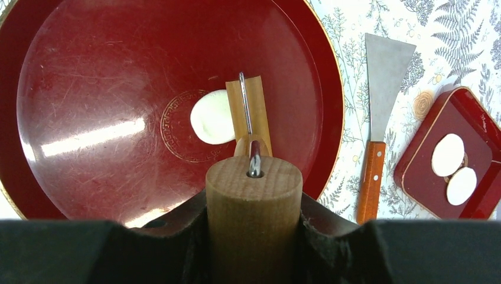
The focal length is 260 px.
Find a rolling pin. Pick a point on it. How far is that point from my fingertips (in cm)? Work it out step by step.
Where the fingertips would meet: at (251, 176), depth: about 14.9 cm
Rolling pin: at (253, 180), depth: about 8.7 cm
Forward = object depth - fingertip depth = 8.7 - 14.9 = -6.2 cm
Right of the fingertips: about 0.1 cm
Down from the fingertips: about -0.6 cm
Total distance = sqrt(forward^2 + right^2 + down^2) = sqrt((-6.2)^2 + 0.1^2 + (-0.6)^2) = 6.2 cm
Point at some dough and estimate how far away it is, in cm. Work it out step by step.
Pixel: (211, 113)
Edge pixels: (206, 94), (215, 144)
Apparent size = sqrt((215 - 206)^2 + (144 - 94)^2) = 51 px
Actual size: about 4.8 cm
Distance from the camera = focal length * actual size / apparent size = 260 * 4.8 / 51 = 24.5 cm
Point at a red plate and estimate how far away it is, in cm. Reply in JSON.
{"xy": [122, 59], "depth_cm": 21.5}
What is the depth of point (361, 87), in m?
0.31
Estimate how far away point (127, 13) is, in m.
0.21
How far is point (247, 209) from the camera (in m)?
0.08
